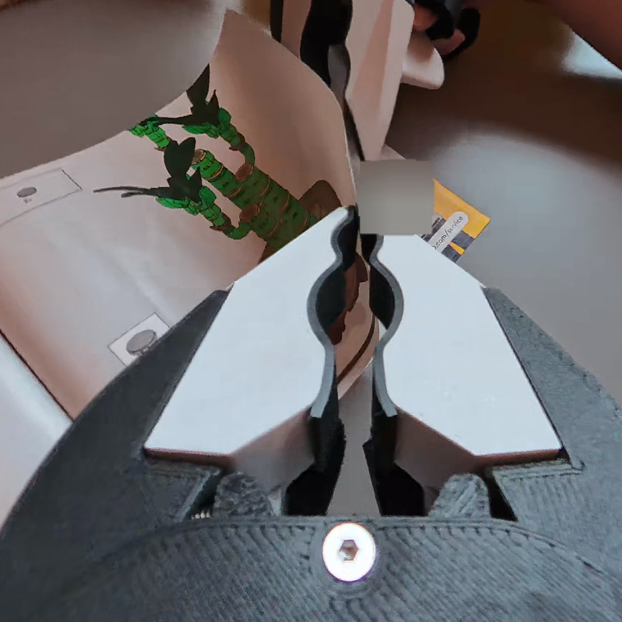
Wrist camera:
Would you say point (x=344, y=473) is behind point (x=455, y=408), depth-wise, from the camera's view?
Yes
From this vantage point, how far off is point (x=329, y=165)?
0.184 m
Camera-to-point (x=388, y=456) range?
0.080 m
